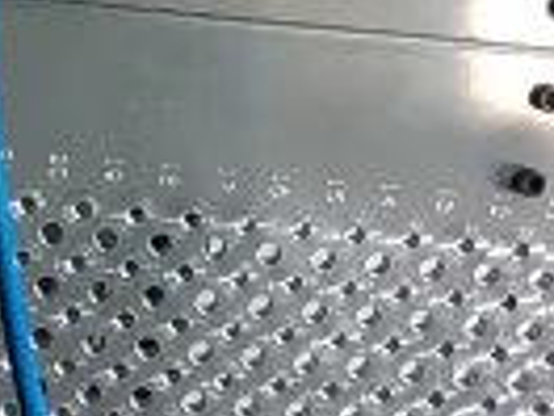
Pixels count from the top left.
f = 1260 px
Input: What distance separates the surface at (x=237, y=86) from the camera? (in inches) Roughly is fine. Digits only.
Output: 18
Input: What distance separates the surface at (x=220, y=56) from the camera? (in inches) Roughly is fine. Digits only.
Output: 18
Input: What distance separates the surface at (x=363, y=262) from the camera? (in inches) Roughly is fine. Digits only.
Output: 19
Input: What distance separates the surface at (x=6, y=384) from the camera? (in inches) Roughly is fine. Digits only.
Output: 18
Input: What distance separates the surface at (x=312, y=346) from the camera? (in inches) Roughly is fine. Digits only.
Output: 19
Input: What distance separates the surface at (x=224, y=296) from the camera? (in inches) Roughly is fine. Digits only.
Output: 18
